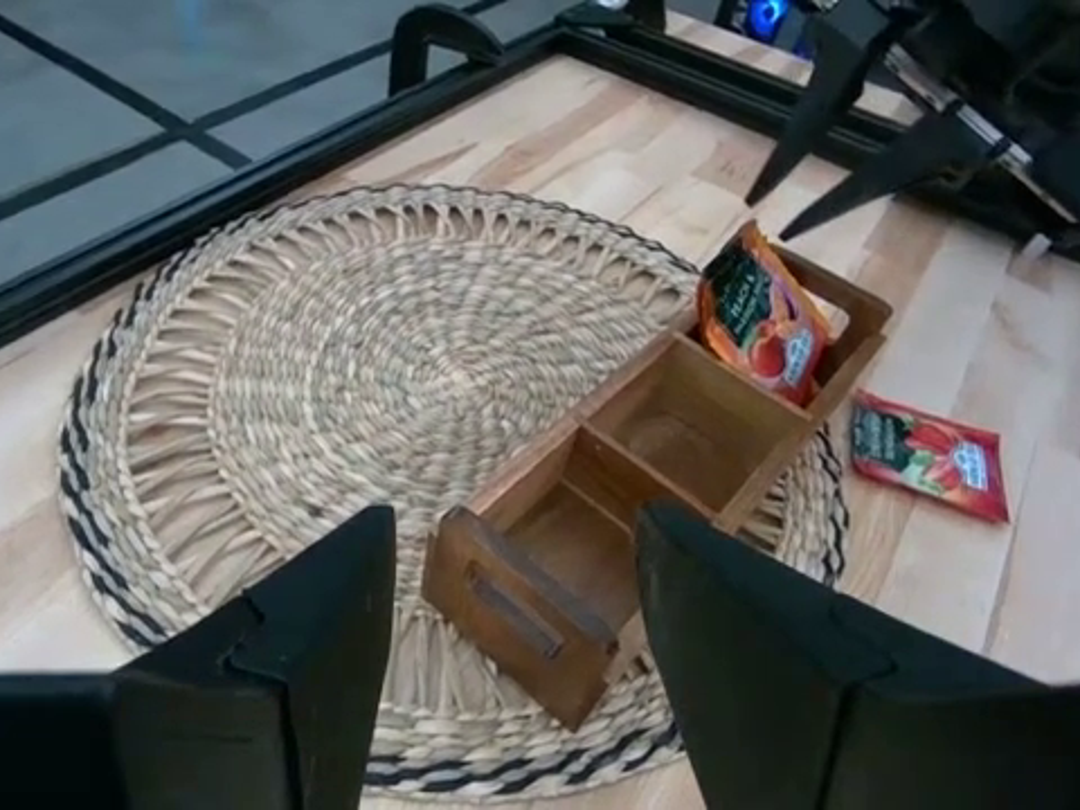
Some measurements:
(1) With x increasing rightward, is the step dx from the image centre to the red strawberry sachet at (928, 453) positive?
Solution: yes
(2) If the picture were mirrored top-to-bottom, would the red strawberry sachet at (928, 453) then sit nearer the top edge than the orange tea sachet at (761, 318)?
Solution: yes
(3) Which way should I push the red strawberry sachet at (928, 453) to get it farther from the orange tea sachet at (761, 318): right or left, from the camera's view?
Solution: right
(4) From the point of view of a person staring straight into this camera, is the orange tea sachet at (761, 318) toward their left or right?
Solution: left
